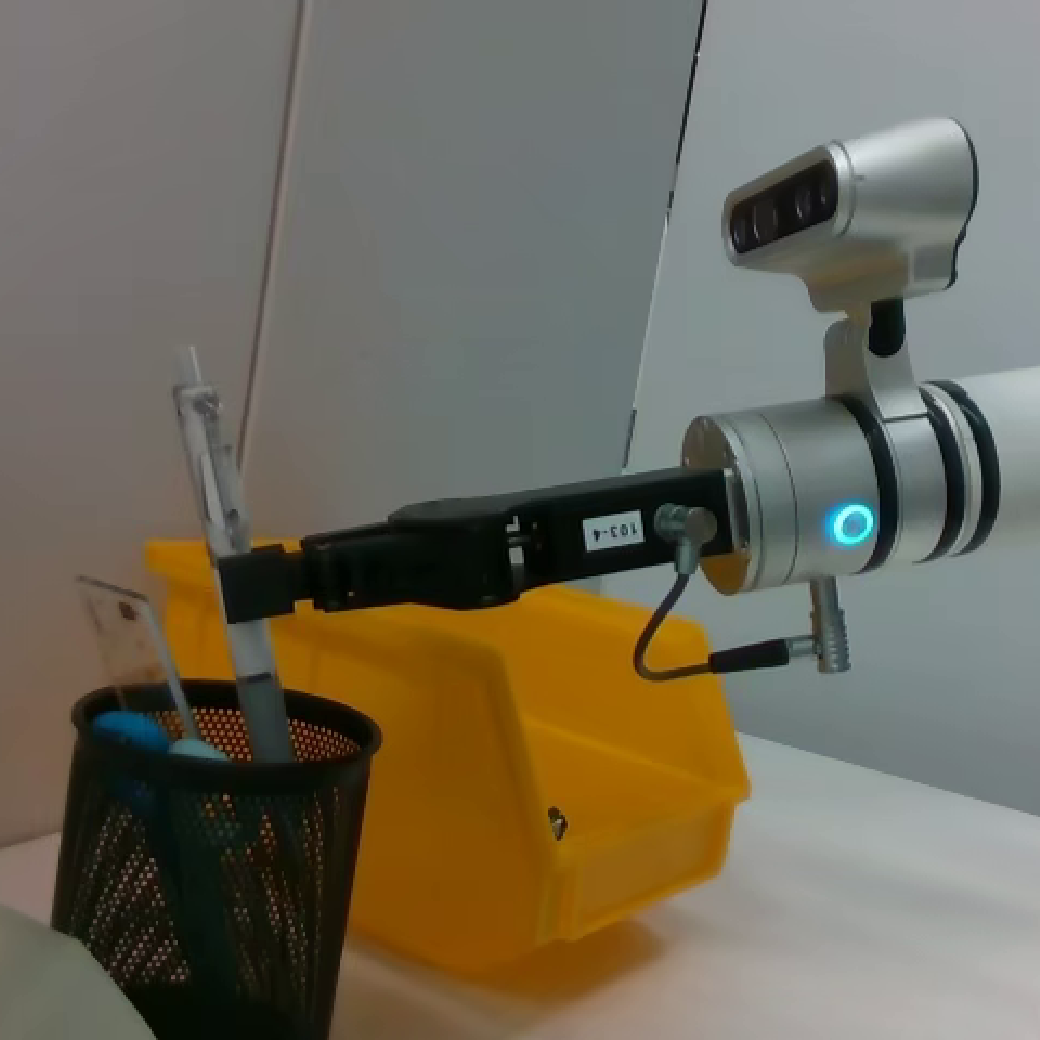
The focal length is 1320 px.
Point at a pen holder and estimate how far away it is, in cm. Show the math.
Pixel: (206, 872)
Edge pixels: (61, 847), (352, 876)
Size in the image = √((352 - 61)² + (876 - 847)²) = 292 px
True size ≈ 7.8 cm
Depth = focal length × true size / size in the image = 1320 × 7.8 / 292 = 35.3 cm
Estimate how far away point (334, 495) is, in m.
0.652
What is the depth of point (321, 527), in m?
0.646
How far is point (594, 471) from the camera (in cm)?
90.5
